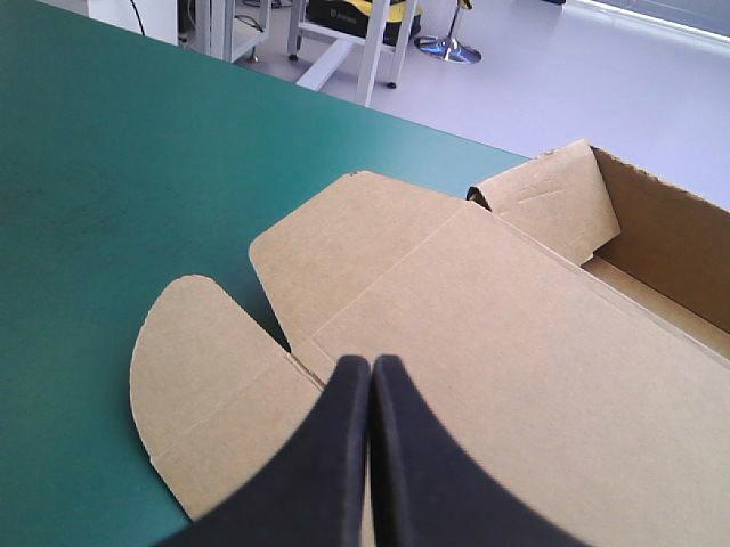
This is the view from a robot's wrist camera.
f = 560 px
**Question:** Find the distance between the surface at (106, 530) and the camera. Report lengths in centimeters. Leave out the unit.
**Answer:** 28.6

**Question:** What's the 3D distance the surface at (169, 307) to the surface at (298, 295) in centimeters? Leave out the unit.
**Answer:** 8.5

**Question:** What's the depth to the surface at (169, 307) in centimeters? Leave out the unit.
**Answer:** 37.5

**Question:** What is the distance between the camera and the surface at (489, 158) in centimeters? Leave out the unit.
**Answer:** 71.3

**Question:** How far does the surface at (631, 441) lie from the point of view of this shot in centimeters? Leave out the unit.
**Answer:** 31.2

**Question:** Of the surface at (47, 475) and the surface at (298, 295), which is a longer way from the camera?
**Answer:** surface at (298, 295)

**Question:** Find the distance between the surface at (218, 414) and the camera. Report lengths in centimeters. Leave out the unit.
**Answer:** 33.3

